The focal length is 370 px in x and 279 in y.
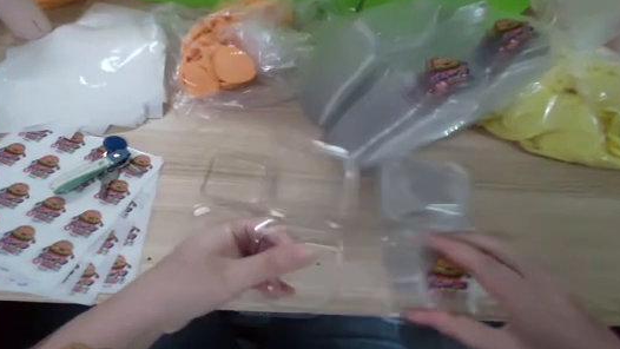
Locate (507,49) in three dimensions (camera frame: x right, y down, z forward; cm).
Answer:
(17.3, -14.9, 34.5)

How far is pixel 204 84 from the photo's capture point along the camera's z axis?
45.1 cm

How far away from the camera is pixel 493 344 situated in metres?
0.25

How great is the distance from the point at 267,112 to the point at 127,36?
0.26 metres

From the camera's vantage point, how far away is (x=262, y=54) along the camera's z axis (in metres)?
0.42

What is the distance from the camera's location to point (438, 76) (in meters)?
0.31

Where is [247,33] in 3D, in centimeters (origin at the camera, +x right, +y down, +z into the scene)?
(-7.2, -21.5, 40.2)

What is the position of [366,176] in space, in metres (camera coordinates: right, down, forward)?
(0.062, 0.001, 0.443)

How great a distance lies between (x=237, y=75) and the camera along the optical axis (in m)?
0.44

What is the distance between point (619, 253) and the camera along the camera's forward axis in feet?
1.60

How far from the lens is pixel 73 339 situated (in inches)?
7.96

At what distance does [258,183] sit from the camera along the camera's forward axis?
0.43 meters

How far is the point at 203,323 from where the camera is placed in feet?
1.81
